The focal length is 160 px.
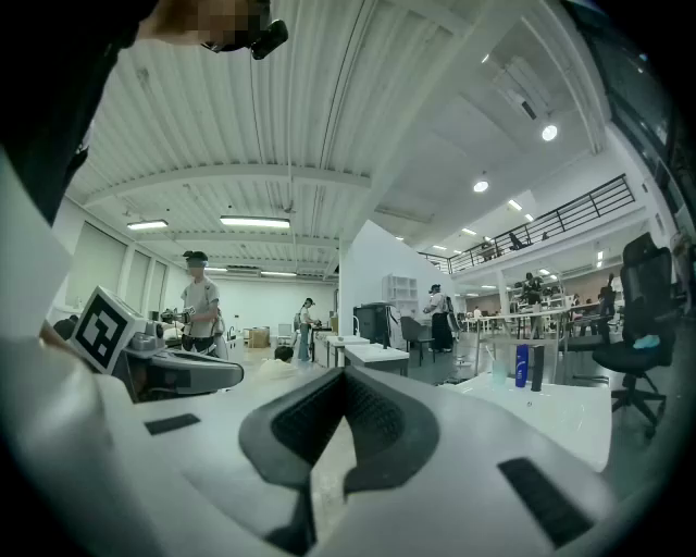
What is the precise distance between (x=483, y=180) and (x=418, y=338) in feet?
18.846

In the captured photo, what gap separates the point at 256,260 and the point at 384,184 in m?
4.060

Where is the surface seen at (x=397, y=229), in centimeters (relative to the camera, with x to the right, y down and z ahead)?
(230.4, -249.1, 725.5)

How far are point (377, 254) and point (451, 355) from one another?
8.843 ft

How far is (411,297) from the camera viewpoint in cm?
402.2

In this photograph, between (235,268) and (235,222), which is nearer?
(235,222)

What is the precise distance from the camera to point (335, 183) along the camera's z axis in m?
1.738

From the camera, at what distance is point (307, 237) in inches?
129.13

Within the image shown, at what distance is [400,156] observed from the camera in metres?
1.297

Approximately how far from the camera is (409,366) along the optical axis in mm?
2311

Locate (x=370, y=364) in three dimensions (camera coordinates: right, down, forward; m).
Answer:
(0.167, 0.613, 1.145)

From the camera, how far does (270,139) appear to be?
1239 millimetres

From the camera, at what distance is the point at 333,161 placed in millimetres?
1597

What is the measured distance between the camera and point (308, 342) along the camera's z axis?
3.662 metres

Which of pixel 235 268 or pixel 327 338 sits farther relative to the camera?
pixel 235 268

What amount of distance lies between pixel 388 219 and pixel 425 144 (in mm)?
3406

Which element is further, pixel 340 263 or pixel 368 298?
pixel 368 298
